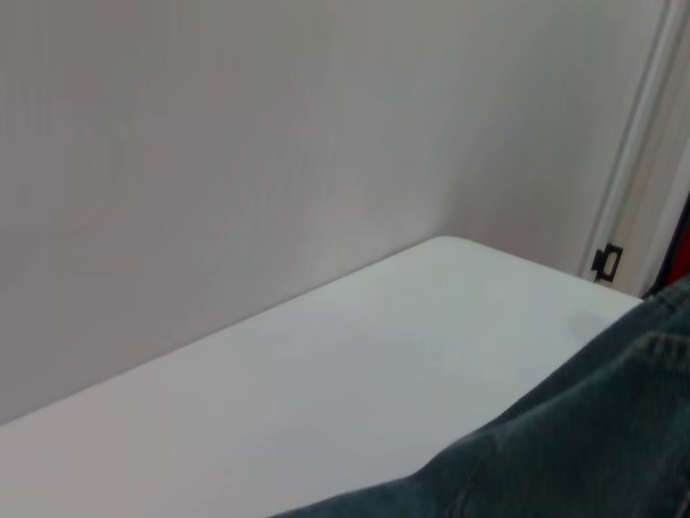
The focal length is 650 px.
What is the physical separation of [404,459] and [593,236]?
82.7 cm

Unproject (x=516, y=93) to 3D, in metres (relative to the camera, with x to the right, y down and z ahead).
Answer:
(0.181, -0.170, 0.669)

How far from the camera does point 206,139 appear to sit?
14.33 inches

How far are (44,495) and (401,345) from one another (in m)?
0.240

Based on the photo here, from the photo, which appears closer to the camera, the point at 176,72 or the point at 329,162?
the point at 176,72

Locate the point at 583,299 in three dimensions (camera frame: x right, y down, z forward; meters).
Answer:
(0.210, 0.032, 0.564)

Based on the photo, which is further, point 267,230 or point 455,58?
point 455,58

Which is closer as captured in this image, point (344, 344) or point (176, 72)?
point (176, 72)

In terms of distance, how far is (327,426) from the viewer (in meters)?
0.360

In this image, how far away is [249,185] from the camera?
1.333ft

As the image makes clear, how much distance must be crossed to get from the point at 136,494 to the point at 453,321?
0.273 m

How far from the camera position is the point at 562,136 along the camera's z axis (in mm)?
818

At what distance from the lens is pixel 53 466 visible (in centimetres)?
30.9

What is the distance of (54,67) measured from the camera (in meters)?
0.279

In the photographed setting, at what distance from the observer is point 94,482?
0.994 feet

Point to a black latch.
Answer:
[607, 262]

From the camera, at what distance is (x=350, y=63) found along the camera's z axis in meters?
0.444

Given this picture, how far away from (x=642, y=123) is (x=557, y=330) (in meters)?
0.647
